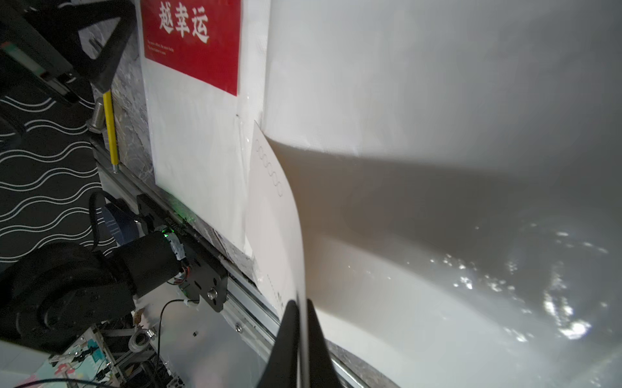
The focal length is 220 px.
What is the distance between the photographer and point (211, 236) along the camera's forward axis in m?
0.25

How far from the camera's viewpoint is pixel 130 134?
0.30 meters

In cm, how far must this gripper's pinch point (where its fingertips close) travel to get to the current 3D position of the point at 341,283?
4.3

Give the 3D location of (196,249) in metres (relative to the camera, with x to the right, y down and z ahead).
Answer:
(-0.127, 0.067, 0.262)

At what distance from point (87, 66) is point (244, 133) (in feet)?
0.52

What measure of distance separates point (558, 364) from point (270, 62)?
0.585 feet

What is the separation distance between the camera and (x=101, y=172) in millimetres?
427

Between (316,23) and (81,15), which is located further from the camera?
(81,15)

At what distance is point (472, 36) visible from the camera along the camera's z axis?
0.07 m

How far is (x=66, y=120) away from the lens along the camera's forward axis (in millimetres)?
379

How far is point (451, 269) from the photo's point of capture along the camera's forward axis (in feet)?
0.32

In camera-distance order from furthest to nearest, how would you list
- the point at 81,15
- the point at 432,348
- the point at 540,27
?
the point at 81,15 → the point at 432,348 → the point at 540,27

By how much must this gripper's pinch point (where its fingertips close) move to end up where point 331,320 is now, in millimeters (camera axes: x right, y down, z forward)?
(19, 30, 48)

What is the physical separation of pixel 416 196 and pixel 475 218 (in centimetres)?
2.2

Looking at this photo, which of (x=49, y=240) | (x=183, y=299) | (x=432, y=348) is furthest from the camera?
(x=49, y=240)

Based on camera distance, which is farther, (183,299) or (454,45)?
(183,299)

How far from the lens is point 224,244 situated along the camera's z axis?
0.779ft

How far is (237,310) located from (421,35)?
29.1cm

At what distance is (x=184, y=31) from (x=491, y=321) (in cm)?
24.4

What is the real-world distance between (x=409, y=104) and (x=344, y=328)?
0.13 meters

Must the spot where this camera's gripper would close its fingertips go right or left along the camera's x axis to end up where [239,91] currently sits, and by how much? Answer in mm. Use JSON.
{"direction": "left", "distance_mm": 41}

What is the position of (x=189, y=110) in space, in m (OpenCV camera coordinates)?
(-0.096, -0.063, 0.186)

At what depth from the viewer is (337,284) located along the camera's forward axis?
13.2 centimetres

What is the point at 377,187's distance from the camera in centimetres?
10.2

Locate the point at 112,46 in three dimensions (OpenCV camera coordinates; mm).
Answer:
(-165, -117, 189)

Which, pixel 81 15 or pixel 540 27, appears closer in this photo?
pixel 540 27

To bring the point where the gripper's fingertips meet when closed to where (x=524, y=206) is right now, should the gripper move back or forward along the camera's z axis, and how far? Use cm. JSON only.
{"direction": "back", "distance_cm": 1.8}
